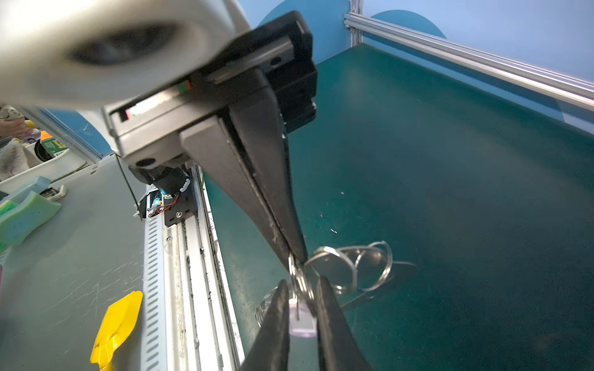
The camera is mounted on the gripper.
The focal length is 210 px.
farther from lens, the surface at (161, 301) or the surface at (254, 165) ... The surface at (161, 301)
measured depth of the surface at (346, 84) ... 665 mm
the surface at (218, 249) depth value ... 402 mm
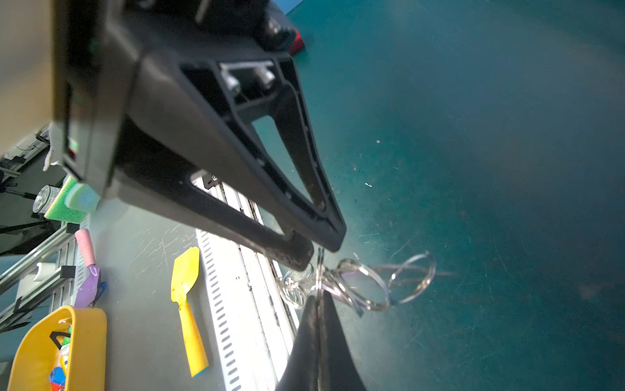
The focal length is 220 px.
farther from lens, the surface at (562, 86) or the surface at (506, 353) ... The surface at (562, 86)
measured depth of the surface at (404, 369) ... 276 mm
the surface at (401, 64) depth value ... 439 mm
